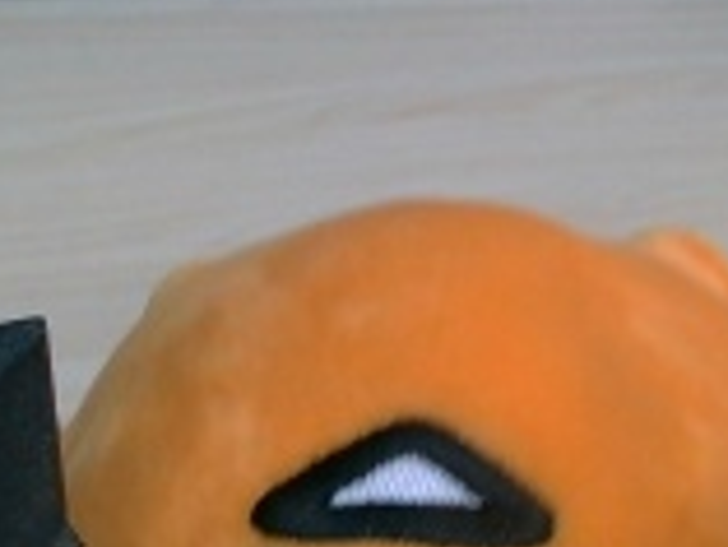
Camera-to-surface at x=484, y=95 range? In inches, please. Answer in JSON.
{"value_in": 15.5}
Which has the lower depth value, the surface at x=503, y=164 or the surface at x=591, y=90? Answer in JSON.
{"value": "surface at x=503, y=164"}
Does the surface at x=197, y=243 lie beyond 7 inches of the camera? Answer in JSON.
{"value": true}
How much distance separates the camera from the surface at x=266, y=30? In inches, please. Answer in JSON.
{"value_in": 16.5}
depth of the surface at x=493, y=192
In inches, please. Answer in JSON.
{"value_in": 13.3}
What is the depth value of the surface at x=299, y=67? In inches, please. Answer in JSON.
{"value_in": 15.6}
